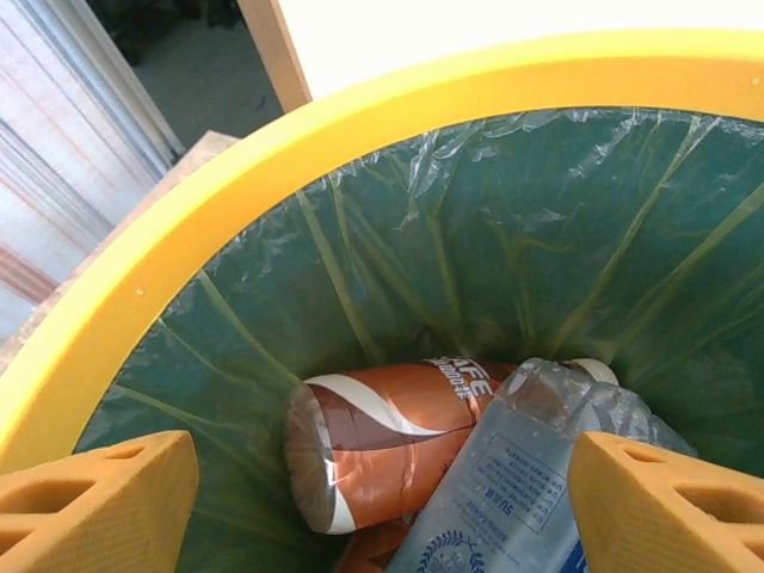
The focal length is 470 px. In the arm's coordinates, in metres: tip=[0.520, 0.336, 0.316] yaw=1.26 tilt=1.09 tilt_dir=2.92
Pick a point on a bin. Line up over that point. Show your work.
Bin: pixel (180, 228)
Where the gripper would land: (421, 516)
Gap right in the picture ≈ -0.057 m
Gap up in the picture ≈ 0.062 m
Picture right, in the arm's axes = (cos(yaw), sin(yaw)) = (cos(1.26), sin(1.26)) = (0.306, 0.952)
Picture up, in the arm's axes = (-sin(yaw), cos(yaw)) = (-0.952, 0.306)
Move = gap right × picture right + gap up × picture up = -0.057 × (0.306, 0.952) + 0.062 × (-0.952, 0.306) = (-0.076, -0.035) m
Goal = tip + move = (0.520, 0.336) + (-0.076, -0.035) = (0.444, 0.301) m
Distance to move = √((-0.076)² + (-0.035)²) = 0.084 m
Already lined up (within 0.02 m)? 0.084 ≥ 0.02, so no
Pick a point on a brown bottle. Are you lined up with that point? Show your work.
Brown bottle: pixel (382, 436)
Where the gripper would land: (421, 516)
Gap right in the picture ≈ -0.011 m
Gap up in the picture ≈ 0.024 m
Picture right, in the arm's axes = (cos(yaw), sin(yaw)) = (cos(1.26), sin(1.26)) = (0.306, 0.952)
Picture up, in the arm's axes = (-sin(yaw), cos(yaw)) = (-0.952, 0.306)
Move = gap right × picture right + gap up × picture up = -0.011 × (0.306, 0.952) + 0.024 × (-0.952, 0.306) = (-0.026, -0.003) m
Goal = tip + move = (0.520, 0.336) + (-0.026, -0.003) = (0.494, 0.333) m
Distance to move = √((-0.026)² + (-0.003)²) = 0.026 m
Lined up (within 0.02 m)? 0.026 ≥ 0.02, so no
